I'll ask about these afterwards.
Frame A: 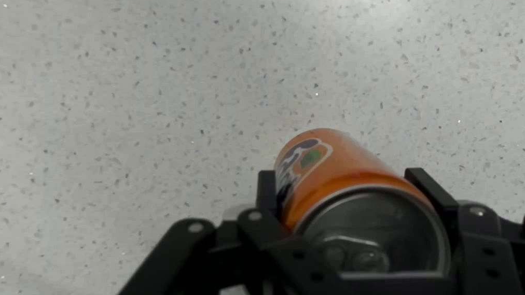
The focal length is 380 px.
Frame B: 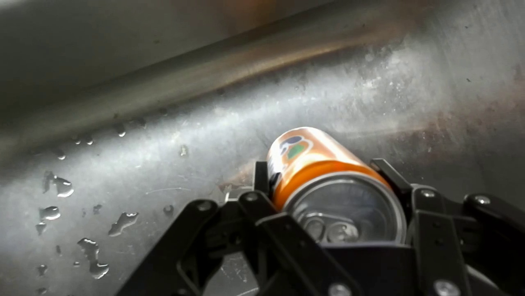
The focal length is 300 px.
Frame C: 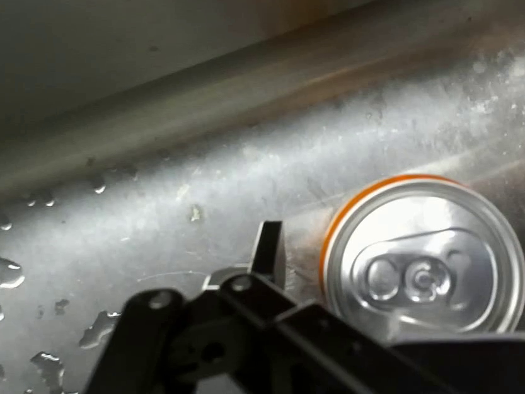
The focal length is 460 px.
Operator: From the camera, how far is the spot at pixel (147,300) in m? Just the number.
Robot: 0.111
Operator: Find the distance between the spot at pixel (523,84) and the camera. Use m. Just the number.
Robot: 0.195
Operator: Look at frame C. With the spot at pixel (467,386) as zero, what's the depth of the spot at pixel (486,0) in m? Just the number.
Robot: 0.109
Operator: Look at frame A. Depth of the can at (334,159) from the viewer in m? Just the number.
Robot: 0.149
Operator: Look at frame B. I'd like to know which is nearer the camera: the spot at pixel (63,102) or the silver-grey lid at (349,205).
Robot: silver-grey lid at (349,205)
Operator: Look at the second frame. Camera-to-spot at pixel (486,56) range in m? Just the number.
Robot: 0.159
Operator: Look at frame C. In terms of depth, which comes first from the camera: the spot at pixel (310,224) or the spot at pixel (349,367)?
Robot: spot at pixel (349,367)
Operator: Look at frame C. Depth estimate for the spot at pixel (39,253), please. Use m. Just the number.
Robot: 0.233
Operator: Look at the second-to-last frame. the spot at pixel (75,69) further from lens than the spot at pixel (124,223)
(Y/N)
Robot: N
